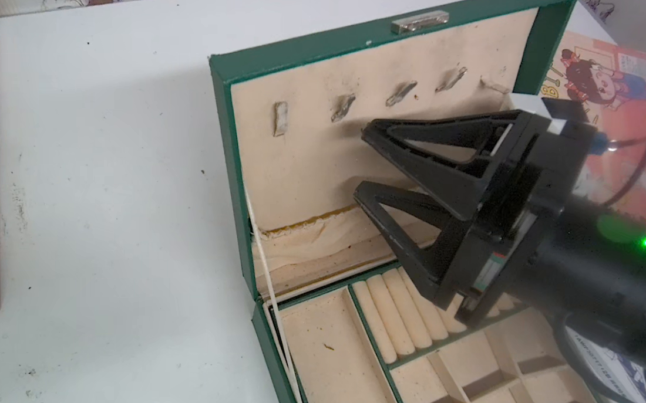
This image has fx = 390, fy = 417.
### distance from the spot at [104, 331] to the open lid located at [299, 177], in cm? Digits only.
21.0

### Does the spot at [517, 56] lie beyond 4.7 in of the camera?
Yes.

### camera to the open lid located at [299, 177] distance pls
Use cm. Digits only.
26.2

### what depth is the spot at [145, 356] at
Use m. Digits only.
0.308

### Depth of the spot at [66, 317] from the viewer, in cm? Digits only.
30.6

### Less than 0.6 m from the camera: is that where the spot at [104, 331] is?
Yes.

